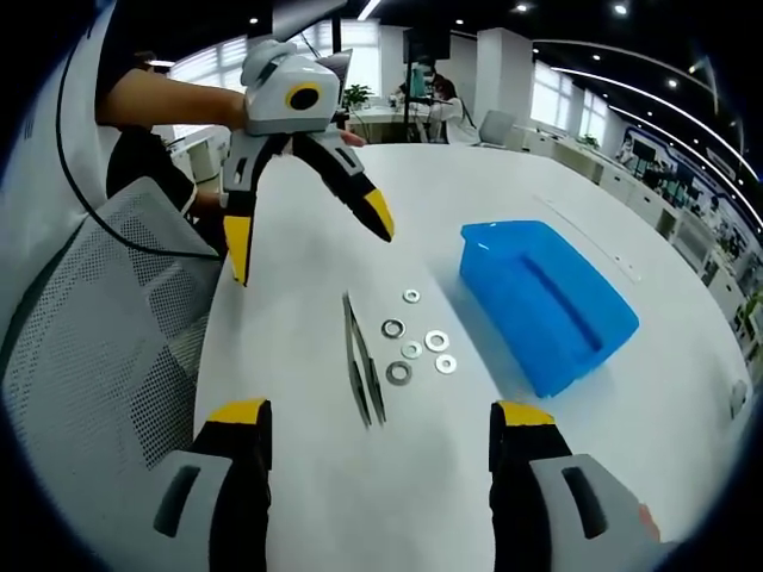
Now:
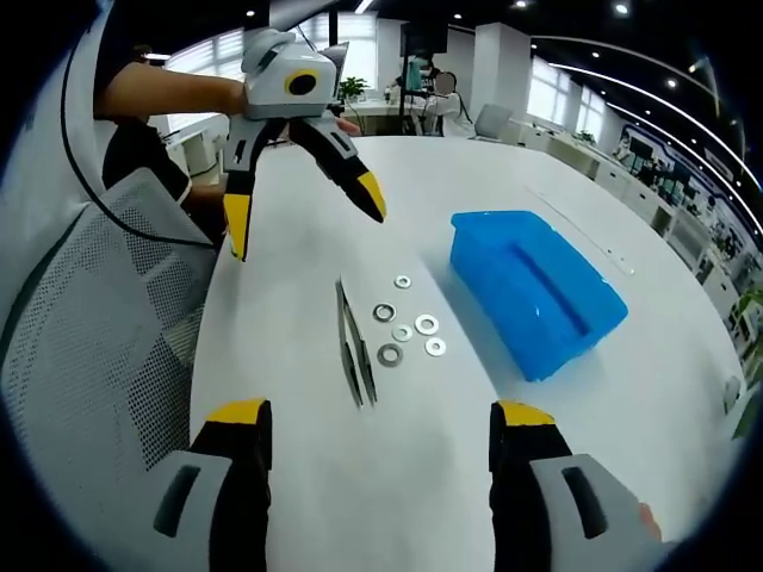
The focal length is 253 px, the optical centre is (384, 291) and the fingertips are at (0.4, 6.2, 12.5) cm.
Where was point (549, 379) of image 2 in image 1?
[559, 395]
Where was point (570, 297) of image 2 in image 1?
[581, 309]
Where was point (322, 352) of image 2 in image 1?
[329, 369]
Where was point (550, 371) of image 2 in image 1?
[561, 386]
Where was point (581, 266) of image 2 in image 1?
[591, 276]
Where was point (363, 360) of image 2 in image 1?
[371, 379]
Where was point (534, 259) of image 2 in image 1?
[544, 270]
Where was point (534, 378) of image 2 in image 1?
[545, 394]
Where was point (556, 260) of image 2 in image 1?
[565, 270]
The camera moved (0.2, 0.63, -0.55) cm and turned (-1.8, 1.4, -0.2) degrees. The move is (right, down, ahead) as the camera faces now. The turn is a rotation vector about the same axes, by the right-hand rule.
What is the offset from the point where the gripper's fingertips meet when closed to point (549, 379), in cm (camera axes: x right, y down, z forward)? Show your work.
In image 1: (559, 395)
Lens distortion: too large to triangulate
Estimated depth ~ 16.4 cm
Right of the camera ~ 13.4 cm
Down from the camera ~ 7.1 cm
Offset = (right, down, depth) - fingertips = (13.4, 7.1, 16.4) - (0.4, 6.2, 12.5) = (13.0, 0.9, 3.9) cm
Between the fingers? no
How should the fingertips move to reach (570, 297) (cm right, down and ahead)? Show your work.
In image 1: (581, 309)
Lens distortion: too large to triangulate
Estimated depth ~ 21.4 cm
Right of the camera ~ 19.7 cm
Down from the camera ~ 0.6 cm
Offset = (right, down, depth) - fingertips = (19.7, 0.6, 21.4) - (0.4, 6.2, 12.5) = (19.3, -5.6, 8.9) cm
Between the fingers? no
